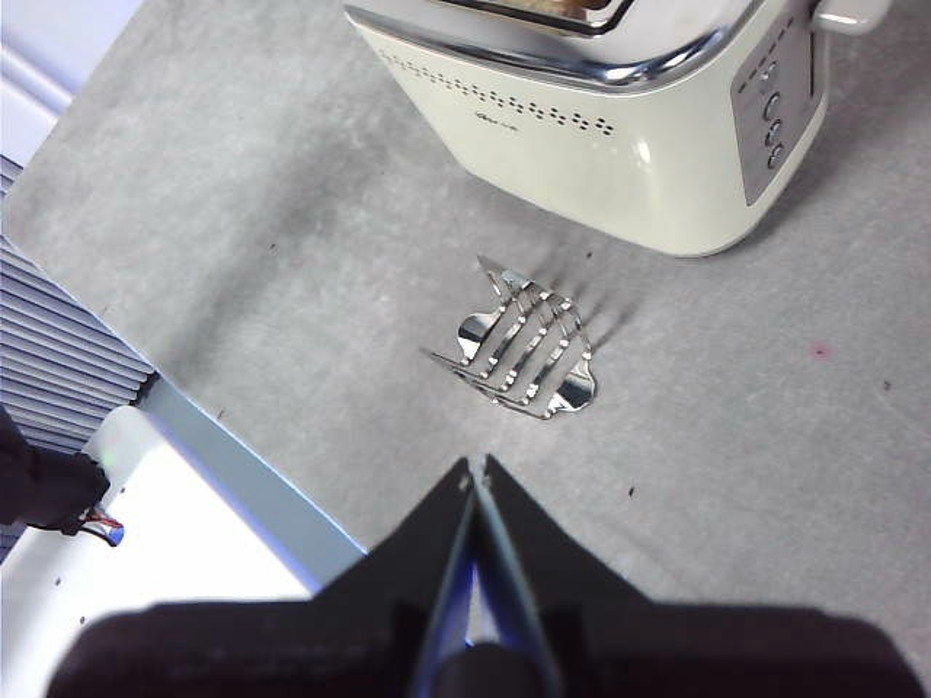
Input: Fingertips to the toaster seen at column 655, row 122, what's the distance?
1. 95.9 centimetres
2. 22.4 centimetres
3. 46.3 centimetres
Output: 2
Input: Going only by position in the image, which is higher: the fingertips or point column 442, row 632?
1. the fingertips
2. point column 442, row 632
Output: 1
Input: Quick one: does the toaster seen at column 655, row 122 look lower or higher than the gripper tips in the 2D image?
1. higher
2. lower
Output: 1
